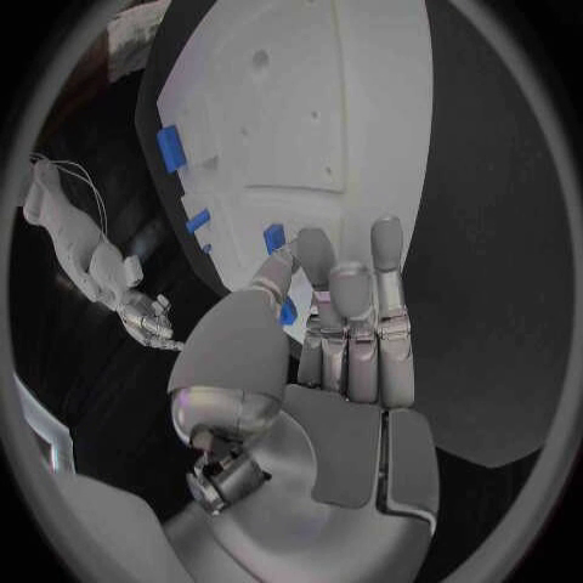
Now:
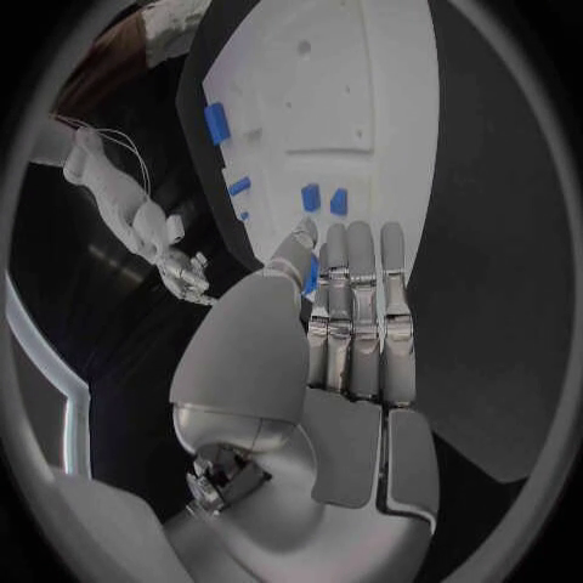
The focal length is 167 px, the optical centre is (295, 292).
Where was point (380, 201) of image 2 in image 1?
[353, 244]
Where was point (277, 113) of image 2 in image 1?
[233, 142]
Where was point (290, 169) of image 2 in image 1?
[251, 205]
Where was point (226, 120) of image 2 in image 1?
[182, 147]
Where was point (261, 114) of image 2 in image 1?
[217, 143]
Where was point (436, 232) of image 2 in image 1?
[415, 276]
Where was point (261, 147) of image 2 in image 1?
[219, 179]
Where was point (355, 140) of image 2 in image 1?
[323, 177]
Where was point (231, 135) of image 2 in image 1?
[187, 162]
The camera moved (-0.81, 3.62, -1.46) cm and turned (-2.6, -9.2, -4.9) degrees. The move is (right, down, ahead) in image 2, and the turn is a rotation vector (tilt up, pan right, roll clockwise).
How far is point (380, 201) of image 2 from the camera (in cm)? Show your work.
Match in image 1: (353, 244)
Lens distortion: too large to triangulate
Depth by eye ≈ 13.7 cm
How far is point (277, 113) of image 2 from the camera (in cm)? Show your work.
Match in image 1: (233, 142)
Lens distortion: too large to triangulate
Depth by eye ≈ 15.1 cm
